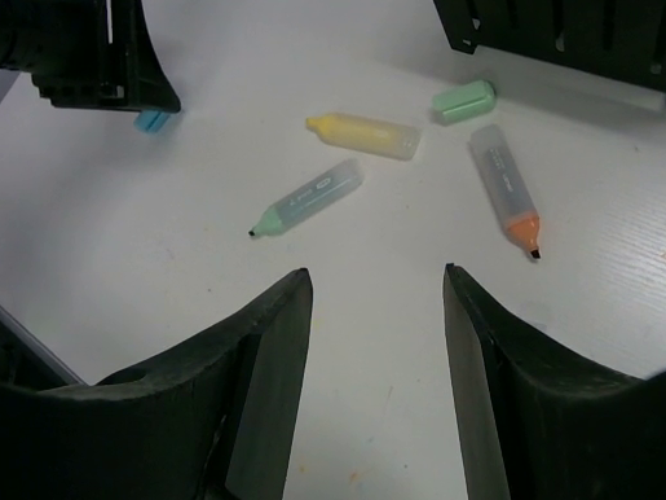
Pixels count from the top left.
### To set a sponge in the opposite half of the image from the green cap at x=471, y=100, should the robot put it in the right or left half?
Left

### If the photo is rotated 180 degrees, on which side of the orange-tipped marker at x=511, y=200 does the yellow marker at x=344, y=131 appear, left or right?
Right

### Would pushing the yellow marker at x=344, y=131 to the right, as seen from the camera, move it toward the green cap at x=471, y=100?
Yes

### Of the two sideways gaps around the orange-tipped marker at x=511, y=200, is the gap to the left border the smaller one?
No

